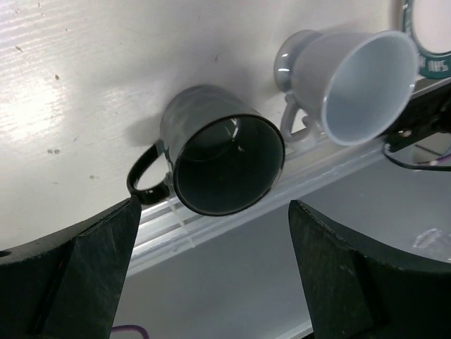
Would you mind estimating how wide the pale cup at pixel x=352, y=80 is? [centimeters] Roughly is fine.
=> It measures about 12 centimeters.
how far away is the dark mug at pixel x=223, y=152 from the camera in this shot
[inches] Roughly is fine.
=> Somewhere near 11 inches.
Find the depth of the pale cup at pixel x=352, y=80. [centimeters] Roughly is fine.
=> The pale cup at pixel x=352, y=80 sits about 24 centimeters away.
